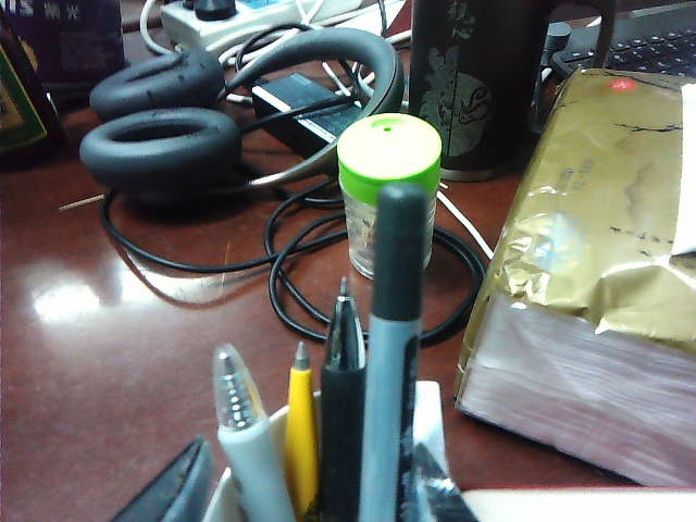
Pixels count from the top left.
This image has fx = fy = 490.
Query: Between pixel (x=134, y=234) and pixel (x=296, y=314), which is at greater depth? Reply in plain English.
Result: Farther: pixel (x=134, y=234)
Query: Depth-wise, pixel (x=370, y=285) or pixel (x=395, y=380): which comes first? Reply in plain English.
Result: Pixel (x=395, y=380), by the look of it.
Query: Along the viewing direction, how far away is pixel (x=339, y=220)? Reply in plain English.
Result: About 32.5cm from the camera.
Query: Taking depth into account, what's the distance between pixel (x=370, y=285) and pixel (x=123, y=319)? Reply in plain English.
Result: It comes to 13.7cm.
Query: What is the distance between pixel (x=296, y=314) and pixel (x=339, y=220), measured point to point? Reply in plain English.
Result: About 8.3cm, straight-line.
